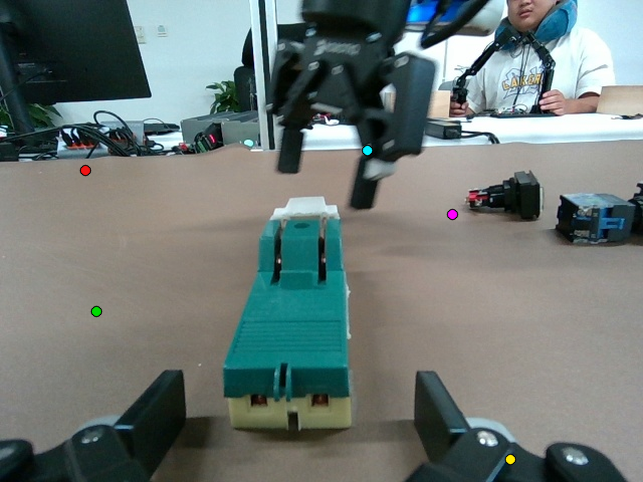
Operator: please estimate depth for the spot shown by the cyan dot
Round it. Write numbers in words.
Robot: twenty-four centimetres
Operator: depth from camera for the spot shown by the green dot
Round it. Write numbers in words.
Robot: twenty-two centimetres
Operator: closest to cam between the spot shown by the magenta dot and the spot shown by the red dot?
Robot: the spot shown by the magenta dot
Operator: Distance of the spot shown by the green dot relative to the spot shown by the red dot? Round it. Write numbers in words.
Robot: fifty centimetres
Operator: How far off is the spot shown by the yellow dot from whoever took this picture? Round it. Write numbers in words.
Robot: ten centimetres
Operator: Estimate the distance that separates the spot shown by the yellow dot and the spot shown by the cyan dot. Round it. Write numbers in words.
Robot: nineteen centimetres
